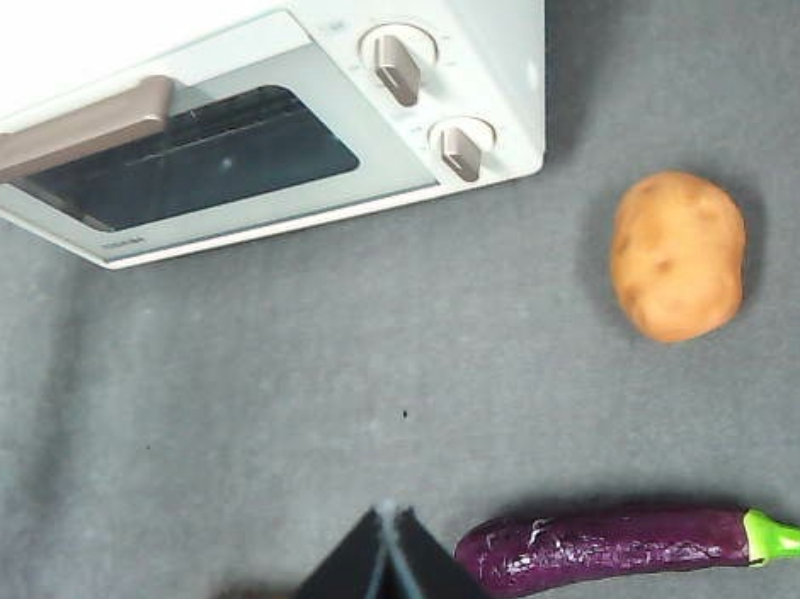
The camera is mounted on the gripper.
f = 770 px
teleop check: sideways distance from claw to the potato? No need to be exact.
Right 14 centimeters.
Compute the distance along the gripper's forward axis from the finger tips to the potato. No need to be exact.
About 26 centimeters.
